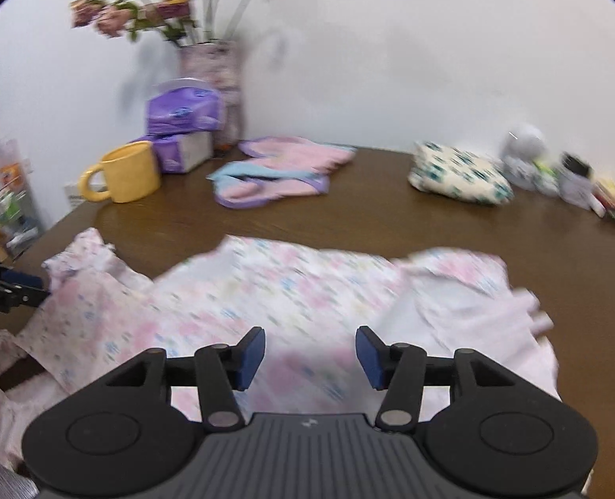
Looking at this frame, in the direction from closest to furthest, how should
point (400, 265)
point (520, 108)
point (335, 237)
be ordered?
1. point (400, 265)
2. point (335, 237)
3. point (520, 108)

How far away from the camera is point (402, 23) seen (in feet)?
1.444

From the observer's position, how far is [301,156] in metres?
0.470

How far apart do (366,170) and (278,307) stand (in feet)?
1.121

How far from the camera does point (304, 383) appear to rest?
0.176 m

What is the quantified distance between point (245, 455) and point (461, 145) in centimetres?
67.5

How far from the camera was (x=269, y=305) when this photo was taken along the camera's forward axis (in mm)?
232

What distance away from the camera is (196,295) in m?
0.241

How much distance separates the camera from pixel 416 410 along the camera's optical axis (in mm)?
57

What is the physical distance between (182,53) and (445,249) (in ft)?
1.929

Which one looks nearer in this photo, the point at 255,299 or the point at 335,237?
the point at 255,299

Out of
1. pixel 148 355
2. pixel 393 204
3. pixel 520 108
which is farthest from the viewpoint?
pixel 520 108

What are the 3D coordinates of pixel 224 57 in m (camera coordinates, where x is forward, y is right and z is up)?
(0.481, -0.165, 0.385)

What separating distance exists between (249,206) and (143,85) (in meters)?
0.608

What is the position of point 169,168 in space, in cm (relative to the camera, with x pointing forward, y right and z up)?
(46.9, -24.4, 14.6)

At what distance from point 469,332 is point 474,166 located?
331 millimetres

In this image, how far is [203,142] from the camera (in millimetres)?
512

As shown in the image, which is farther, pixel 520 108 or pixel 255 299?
pixel 520 108

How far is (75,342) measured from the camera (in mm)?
184

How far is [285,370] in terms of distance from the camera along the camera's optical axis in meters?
0.184

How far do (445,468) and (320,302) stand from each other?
195 mm

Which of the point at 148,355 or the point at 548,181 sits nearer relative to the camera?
the point at 148,355

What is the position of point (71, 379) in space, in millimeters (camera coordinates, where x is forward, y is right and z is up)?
(158, -185, -98)
